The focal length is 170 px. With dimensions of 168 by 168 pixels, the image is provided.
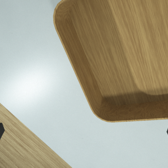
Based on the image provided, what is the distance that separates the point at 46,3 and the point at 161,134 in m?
0.28

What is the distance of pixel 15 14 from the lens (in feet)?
0.98

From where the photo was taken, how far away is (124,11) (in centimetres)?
22.0

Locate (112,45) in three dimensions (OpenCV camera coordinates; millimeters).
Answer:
(42, -55, 247)

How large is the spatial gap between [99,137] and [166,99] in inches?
6.30

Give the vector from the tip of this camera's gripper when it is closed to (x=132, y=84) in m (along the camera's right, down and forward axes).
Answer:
(0.072, -0.027, 0.151)

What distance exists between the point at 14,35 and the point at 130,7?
21.6 centimetres

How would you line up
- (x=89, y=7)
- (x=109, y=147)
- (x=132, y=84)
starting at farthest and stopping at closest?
(x=109, y=147) > (x=132, y=84) > (x=89, y=7)

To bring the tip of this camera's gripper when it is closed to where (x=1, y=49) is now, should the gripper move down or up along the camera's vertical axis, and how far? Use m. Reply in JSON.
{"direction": "up", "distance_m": 0.099}

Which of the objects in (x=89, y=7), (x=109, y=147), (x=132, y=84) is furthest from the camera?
(x=109, y=147)

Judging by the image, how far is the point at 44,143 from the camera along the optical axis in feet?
5.99

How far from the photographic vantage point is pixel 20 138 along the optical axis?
1.99 metres

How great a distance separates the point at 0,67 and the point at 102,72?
0.787ft

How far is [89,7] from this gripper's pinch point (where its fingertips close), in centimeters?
18.3

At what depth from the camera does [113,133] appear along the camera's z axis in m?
0.33

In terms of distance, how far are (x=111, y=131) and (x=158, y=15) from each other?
0.21 meters

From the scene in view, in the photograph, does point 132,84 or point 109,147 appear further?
point 109,147

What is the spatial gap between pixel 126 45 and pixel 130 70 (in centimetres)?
3.7

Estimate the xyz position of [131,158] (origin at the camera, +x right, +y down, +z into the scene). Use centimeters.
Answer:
(9.3, 14.8, 34.0)

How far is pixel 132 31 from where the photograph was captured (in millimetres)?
227

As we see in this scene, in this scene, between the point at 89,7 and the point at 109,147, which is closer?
the point at 89,7

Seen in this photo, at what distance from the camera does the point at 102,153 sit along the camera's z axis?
370mm

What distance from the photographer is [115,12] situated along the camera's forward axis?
8.85 inches

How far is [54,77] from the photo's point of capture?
1.078ft

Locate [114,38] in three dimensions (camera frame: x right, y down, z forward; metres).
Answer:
(0.043, -0.064, 0.241)
